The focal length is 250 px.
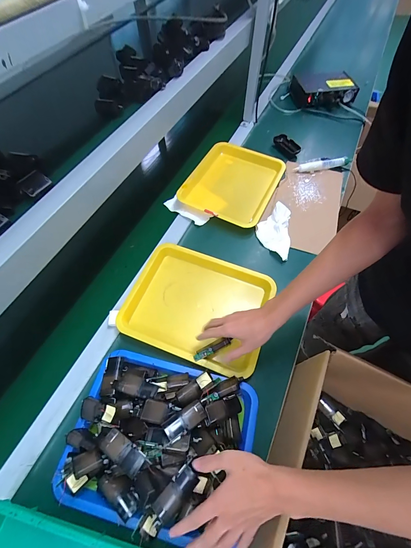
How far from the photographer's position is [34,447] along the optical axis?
0.497 m

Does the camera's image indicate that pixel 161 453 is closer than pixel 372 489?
No

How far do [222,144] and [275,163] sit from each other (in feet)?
0.661

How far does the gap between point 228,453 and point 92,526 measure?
29.2 cm

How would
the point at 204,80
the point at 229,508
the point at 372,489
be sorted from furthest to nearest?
the point at 204,80
the point at 229,508
the point at 372,489

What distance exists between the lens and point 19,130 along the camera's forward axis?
0.666 metres

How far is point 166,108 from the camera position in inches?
21.04

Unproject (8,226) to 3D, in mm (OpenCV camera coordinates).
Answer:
(-293, -72, 378)

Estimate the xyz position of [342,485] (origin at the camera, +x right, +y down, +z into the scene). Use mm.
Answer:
(153, 236, 283)

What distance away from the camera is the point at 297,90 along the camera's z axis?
1116 millimetres

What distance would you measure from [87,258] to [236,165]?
64.8 centimetres

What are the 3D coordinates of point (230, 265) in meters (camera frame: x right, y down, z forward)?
(0.067, -0.023, 0.673)

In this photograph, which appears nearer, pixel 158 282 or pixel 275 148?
pixel 158 282

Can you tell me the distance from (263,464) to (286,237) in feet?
1.796

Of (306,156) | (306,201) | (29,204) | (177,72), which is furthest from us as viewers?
(306,156)

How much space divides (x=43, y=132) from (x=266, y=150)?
72.4cm

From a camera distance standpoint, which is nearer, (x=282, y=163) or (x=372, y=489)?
(x=372, y=489)

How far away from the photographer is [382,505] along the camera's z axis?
25.9 centimetres

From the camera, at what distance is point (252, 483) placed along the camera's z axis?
1.063 feet

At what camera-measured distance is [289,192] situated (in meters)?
0.827

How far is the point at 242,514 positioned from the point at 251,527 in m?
0.034

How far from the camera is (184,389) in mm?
477

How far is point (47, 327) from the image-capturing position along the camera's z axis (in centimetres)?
90.7
